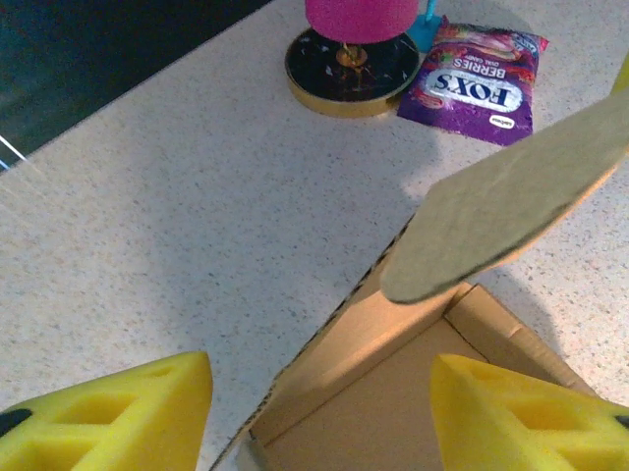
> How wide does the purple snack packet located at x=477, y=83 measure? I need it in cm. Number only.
11.5
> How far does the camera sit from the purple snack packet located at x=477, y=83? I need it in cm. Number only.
39.4
